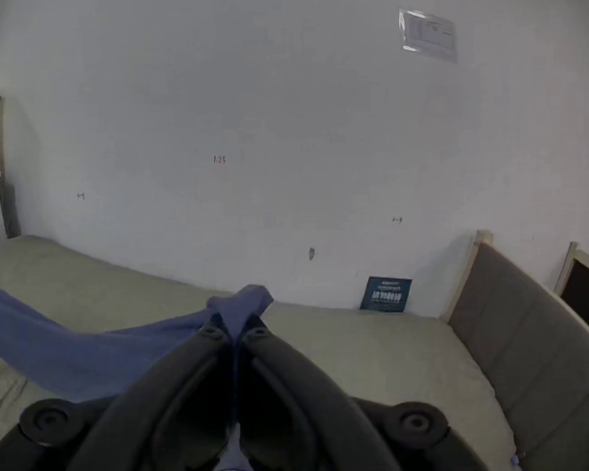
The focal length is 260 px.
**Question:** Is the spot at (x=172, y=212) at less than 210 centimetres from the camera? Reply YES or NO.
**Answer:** YES

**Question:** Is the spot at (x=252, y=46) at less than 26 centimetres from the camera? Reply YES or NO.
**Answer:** NO

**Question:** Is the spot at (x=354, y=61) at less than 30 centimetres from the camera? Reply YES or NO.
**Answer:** NO

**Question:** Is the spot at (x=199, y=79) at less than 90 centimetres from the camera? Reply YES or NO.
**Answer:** YES

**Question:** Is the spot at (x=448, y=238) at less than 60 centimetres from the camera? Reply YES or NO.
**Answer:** NO

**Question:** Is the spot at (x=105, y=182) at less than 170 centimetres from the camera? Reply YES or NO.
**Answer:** YES

